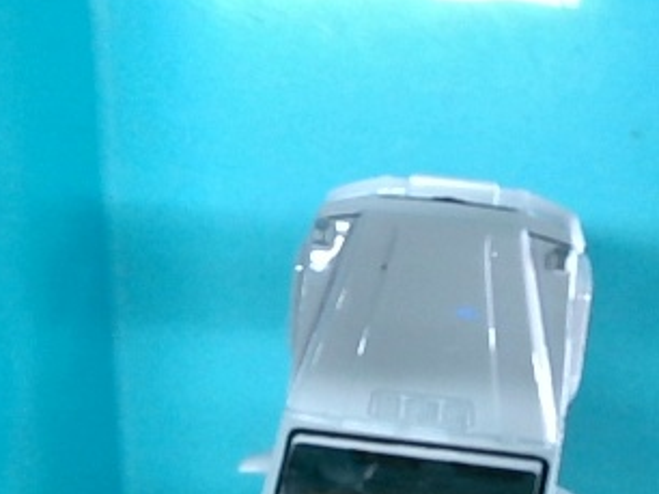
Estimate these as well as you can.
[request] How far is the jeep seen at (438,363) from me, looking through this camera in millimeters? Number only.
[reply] 133
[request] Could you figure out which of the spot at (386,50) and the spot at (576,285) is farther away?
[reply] spot at (386,50)
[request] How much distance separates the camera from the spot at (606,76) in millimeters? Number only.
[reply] 224
